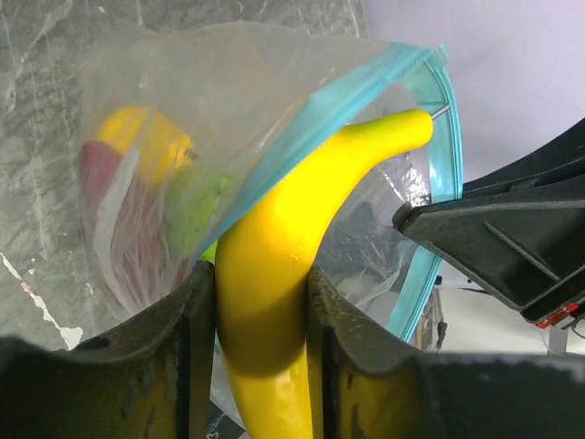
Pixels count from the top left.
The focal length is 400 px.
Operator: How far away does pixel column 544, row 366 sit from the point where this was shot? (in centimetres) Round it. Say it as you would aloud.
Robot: three centimetres
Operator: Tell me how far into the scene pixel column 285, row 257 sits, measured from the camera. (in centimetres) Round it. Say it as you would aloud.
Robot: twelve centimetres
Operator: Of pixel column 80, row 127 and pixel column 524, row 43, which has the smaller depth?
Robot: pixel column 80, row 127
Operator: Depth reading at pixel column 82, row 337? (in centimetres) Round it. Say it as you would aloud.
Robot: thirty-two centimetres
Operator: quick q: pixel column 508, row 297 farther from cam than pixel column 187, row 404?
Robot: yep
